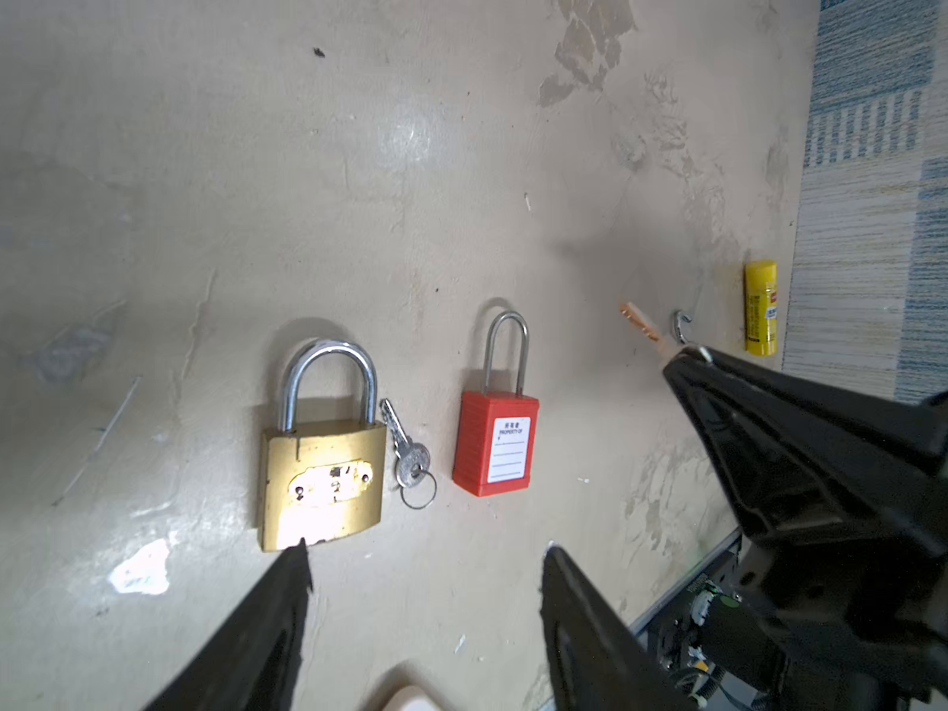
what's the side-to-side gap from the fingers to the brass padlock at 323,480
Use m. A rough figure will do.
left 0.04 m
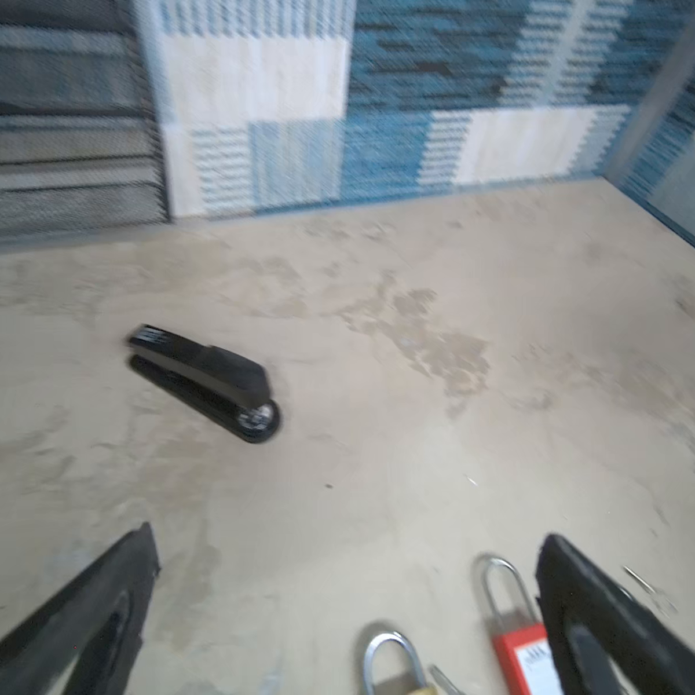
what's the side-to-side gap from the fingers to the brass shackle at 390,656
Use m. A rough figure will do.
right 0.03 m
